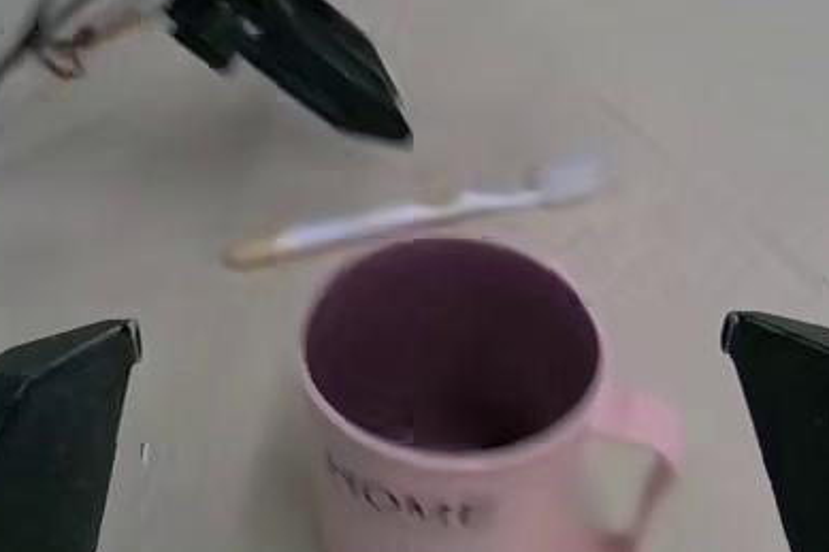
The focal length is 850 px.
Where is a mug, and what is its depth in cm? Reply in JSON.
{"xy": [459, 388], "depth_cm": 27.1}
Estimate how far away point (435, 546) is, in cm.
21.8
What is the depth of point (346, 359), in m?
0.24
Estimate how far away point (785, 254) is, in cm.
39.0
